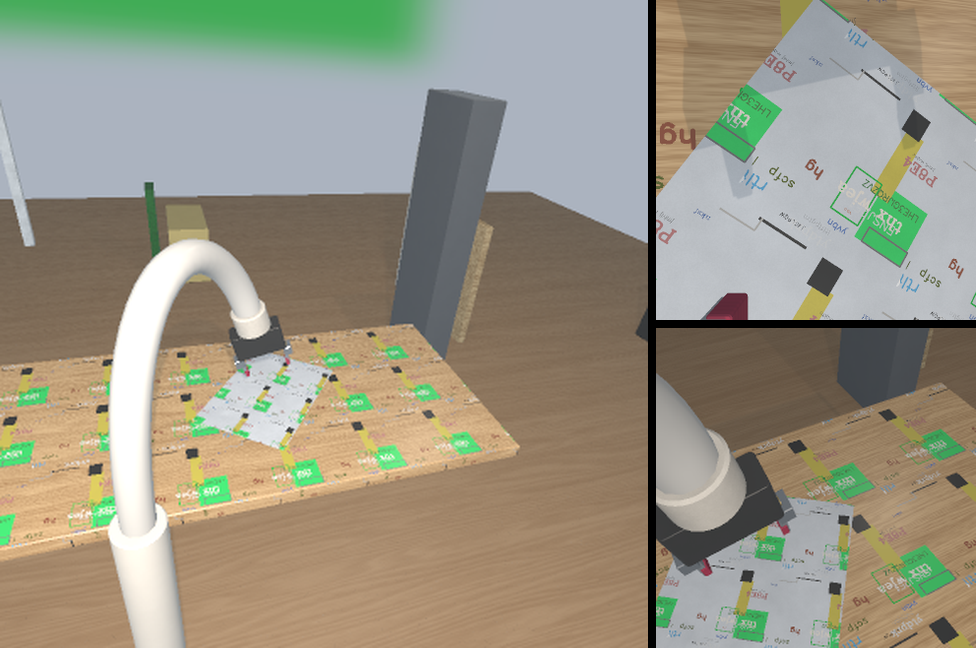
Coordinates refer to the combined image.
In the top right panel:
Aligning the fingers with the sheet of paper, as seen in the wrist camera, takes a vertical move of 2.8 centimetres up.
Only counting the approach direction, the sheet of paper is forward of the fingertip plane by 6.3 centimetres.
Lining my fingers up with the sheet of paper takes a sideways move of 1.6 centimetres left.
